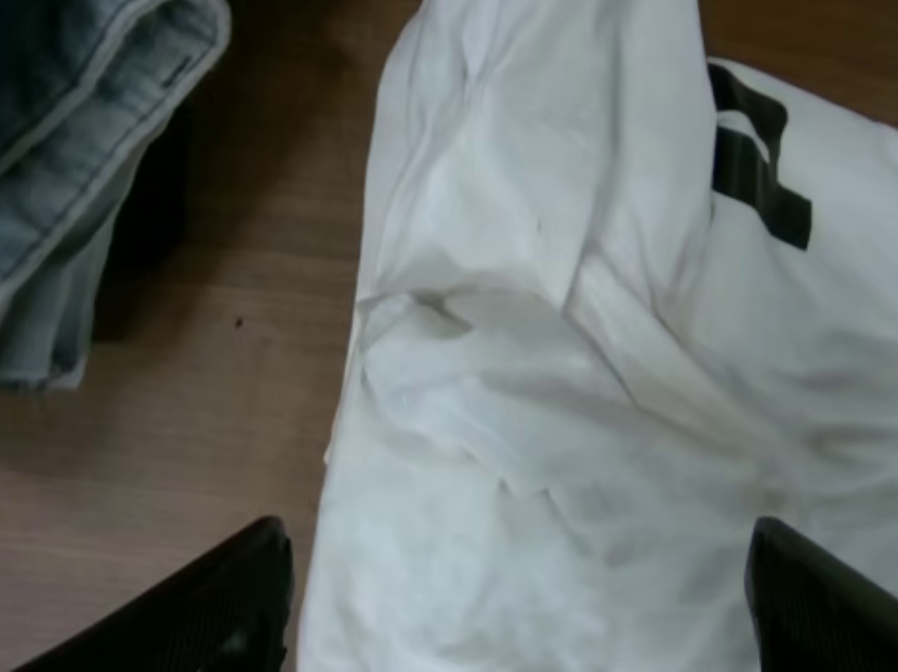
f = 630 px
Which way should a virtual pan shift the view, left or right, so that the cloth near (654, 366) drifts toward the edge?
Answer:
left
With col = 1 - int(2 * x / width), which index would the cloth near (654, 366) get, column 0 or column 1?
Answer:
column 0
